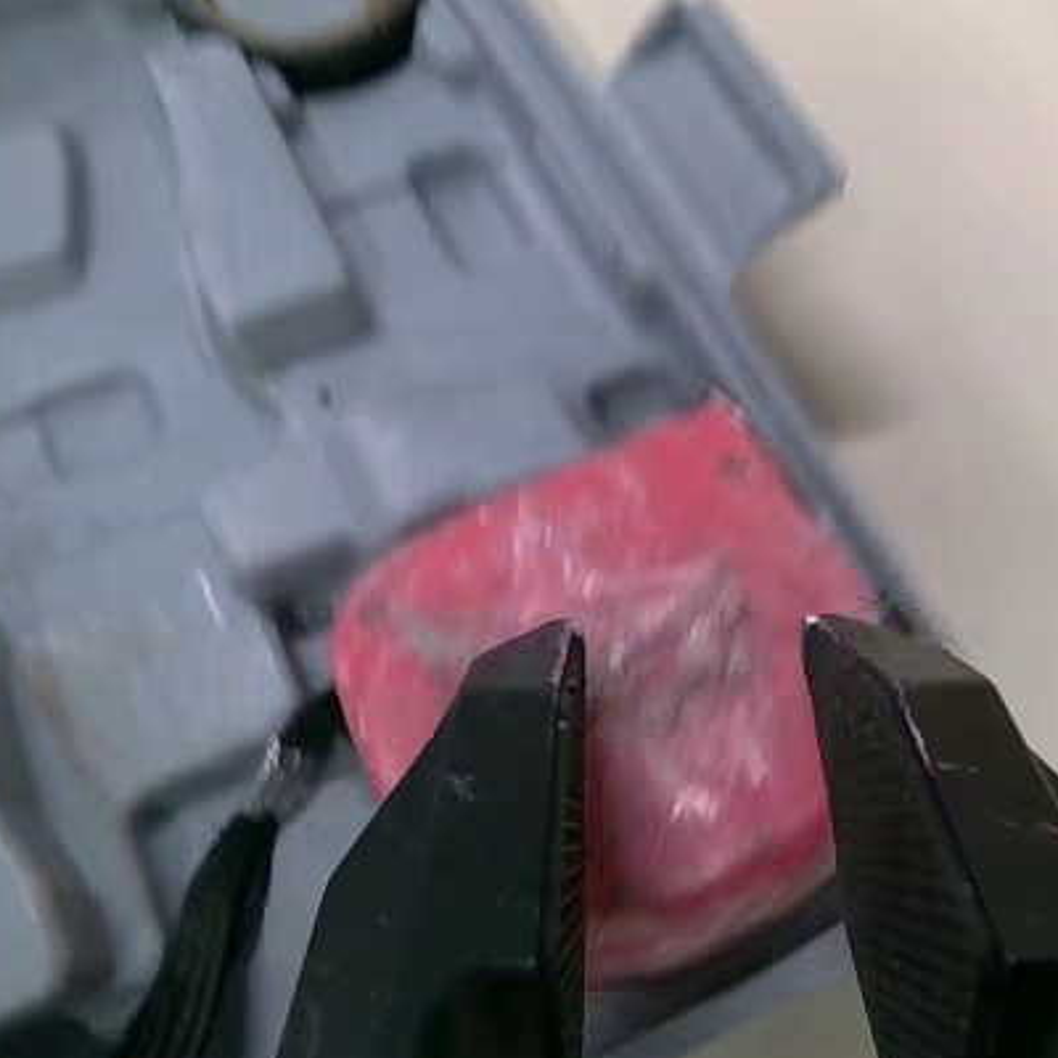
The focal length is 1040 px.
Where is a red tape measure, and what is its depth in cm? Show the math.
Location: (633, 636)
Opposite edges: (507, 492), (758, 928)
Apparent size = √((758 - 507)² + (928 - 492)²) = 503 px
Actual size ≈ 5.6 cm
Distance = focal length · actual size / apparent size = 1040 · 5.6 / 503 = 11.6 cm
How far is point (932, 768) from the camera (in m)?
0.070
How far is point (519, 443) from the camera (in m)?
0.134
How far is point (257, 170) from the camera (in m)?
0.154
